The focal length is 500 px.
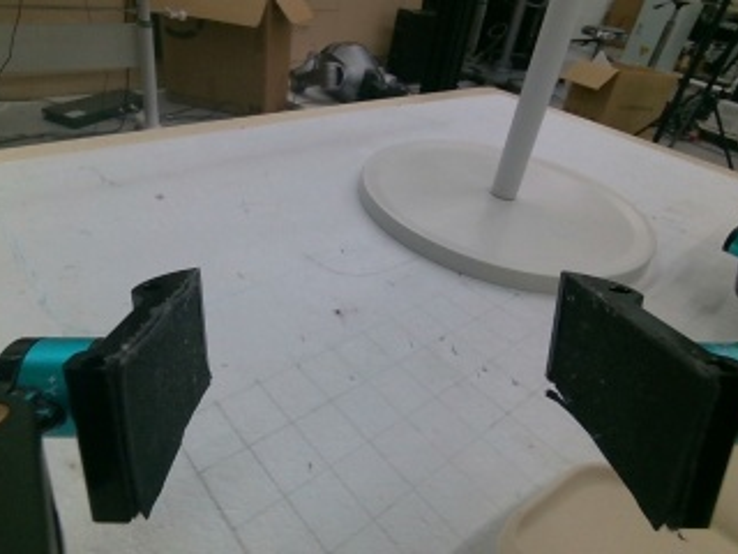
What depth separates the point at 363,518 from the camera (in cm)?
16.8

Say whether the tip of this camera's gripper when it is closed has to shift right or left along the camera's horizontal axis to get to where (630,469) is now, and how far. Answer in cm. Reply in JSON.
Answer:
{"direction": "right", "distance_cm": 4.1}

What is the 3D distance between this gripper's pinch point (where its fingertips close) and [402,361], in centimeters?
12.4

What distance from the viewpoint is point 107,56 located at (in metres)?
1.710

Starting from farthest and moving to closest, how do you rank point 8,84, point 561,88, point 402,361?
point 561,88
point 8,84
point 402,361

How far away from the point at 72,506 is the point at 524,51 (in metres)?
4.012

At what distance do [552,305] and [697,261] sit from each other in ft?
0.485

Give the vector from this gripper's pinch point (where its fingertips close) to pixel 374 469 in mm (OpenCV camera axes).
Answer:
(1, 63, 70)

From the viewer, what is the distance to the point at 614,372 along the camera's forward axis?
8.7 centimetres

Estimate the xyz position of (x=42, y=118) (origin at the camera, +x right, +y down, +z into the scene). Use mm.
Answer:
(-1338, -649, 1940)

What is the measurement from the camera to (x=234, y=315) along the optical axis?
239 mm

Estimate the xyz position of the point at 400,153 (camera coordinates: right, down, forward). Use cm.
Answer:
(2.5, -10.1, 41.3)

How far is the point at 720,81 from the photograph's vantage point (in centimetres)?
327.9

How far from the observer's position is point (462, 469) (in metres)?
0.190

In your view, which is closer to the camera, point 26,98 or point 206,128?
point 206,128

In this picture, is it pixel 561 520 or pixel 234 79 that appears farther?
pixel 234 79

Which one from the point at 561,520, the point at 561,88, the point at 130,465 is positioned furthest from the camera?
the point at 561,88

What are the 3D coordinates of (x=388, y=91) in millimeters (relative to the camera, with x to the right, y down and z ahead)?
(92, -911, 2466)

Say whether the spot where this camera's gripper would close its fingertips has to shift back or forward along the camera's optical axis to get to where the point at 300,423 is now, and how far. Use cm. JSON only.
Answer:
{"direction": "forward", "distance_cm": 8.1}

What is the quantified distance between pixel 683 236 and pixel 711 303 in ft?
0.309

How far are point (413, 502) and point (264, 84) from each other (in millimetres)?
2301

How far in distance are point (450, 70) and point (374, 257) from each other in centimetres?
137.9

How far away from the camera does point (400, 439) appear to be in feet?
0.646

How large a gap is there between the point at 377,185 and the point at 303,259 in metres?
0.097

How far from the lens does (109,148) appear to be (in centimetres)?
36.4

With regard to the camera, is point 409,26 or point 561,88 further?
point 561,88

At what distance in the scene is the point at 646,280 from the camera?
33.2cm
